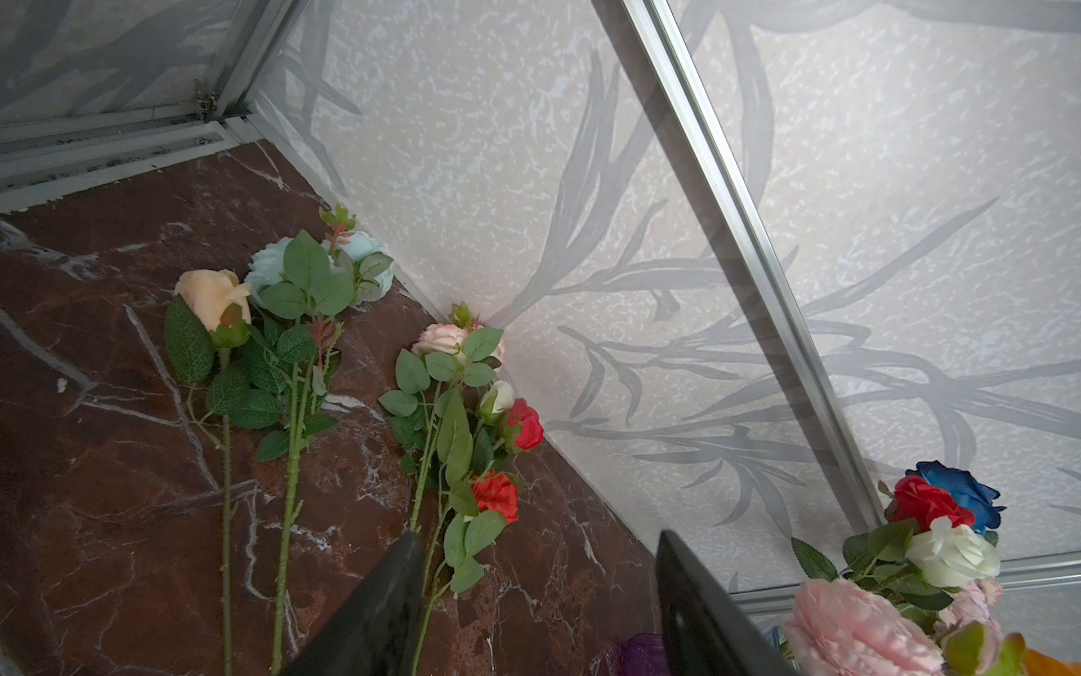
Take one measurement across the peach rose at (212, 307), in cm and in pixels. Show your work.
Real size ≈ 4.4 cm
Edges: (211, 270), (213, 331)
Size in the image = √((213 − 211)² + (331 − 270)²) = 61 px
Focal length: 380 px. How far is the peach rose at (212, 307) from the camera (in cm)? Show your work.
Depth = focal length × real size ÷ size in the image = 380 × 4.4 ÷ 61 = 27.4 cm
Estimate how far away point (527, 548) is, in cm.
50.3
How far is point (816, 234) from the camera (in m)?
0.427
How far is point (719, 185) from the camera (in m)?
0.382
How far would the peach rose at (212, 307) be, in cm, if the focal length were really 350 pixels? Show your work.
Depth = focal length × real size ÷ size in the image = 350 × 4.4 ÷ 61 = 25.2 cm
